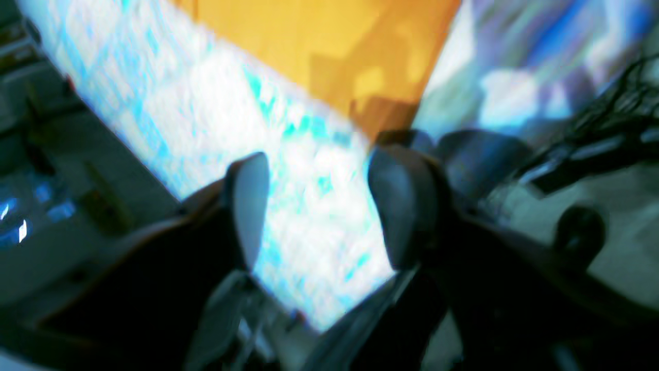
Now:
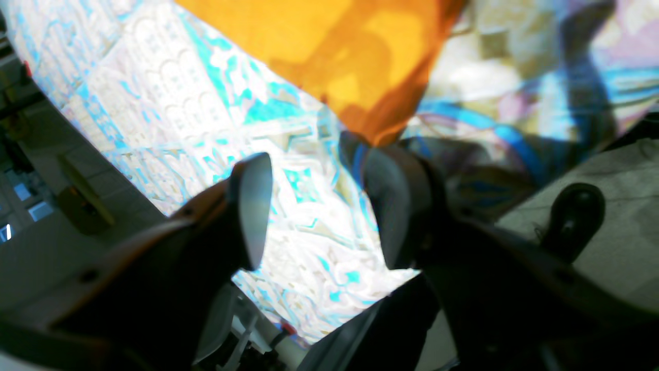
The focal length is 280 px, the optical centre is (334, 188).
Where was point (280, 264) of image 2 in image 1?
[299, 253]
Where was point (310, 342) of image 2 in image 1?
[321, 330]
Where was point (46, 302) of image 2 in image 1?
on the gripper
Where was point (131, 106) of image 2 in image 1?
[181, 124]
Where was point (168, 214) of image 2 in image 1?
hidden
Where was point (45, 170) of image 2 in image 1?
[69, 174]
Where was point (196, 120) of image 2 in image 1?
[240, 137]
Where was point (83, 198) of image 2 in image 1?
[104, 202]
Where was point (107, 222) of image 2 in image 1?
[125, 226]
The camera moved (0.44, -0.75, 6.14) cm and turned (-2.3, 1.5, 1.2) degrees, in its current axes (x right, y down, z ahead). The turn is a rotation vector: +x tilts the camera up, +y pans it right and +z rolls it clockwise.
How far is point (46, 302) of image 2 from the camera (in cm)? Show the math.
In image 1: it moves with the camera, so can't triangulate
Estimated depth ≈ 5.1 cm
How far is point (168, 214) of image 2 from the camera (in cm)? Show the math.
In image 1: hidden, so can't triangulate
Estimated depth ≈ 44.4 cm
